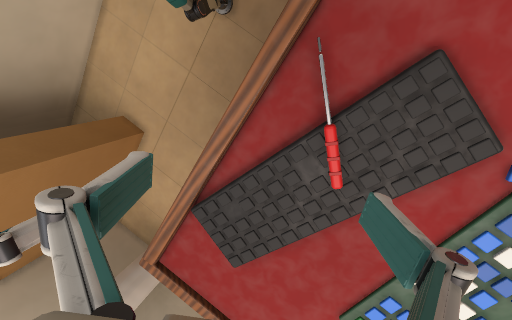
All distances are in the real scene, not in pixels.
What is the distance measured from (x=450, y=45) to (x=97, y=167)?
1.564 m

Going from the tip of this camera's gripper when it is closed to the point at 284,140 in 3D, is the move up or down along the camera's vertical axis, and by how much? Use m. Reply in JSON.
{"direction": "up", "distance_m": 0.061}

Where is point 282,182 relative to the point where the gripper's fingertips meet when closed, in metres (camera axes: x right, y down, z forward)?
(0.055, 0.030, 0.379)

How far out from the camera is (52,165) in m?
1.104

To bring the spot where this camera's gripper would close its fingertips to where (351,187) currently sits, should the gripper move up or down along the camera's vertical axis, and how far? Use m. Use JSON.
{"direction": "down", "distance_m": 0.035}

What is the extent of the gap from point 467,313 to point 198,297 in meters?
0.672

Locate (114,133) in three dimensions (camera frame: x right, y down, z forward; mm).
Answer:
(-796, -149, 1421)

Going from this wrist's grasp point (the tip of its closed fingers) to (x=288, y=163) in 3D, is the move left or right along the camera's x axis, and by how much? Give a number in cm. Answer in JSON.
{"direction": "right", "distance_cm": 6.5}

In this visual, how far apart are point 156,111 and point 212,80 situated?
42.3 cm

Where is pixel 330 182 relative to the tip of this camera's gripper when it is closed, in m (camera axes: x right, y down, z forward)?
(0.149, 0.027, 0.346)

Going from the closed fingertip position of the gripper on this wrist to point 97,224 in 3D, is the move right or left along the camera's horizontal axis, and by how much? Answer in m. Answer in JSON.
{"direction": "left", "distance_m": 0.074}

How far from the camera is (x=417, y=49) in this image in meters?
0.424

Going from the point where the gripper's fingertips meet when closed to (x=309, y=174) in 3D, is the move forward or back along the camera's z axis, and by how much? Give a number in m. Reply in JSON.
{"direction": "forward", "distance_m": 0.354}

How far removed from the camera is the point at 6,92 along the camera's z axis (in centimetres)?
127.9

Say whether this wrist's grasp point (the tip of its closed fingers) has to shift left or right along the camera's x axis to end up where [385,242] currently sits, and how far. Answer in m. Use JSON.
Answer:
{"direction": "right", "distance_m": 0.071}

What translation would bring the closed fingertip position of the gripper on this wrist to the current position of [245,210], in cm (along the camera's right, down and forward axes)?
(-2.8, 10.0, 42.5)

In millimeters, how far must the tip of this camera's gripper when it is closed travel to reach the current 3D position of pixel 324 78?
342

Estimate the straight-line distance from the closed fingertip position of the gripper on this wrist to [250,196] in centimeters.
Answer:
42.1

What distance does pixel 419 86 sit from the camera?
0.419 m

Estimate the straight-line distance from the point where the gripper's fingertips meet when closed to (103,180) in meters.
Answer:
0.092
